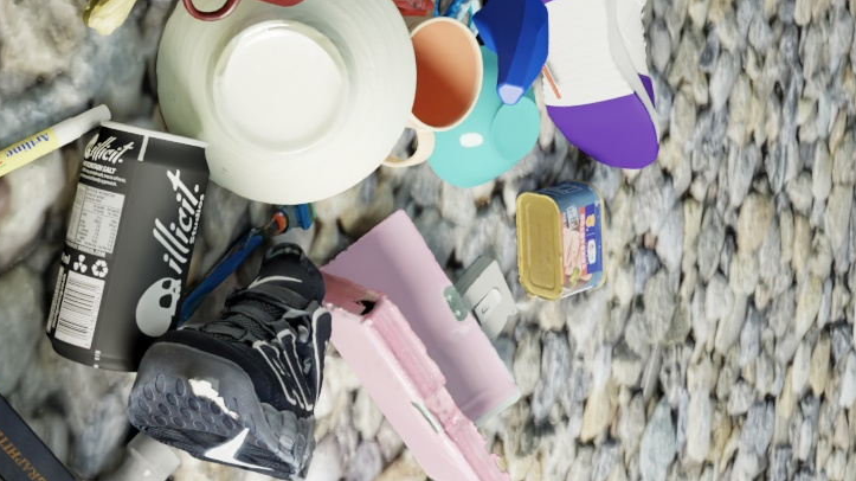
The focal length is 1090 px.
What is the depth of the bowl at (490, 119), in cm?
89.3
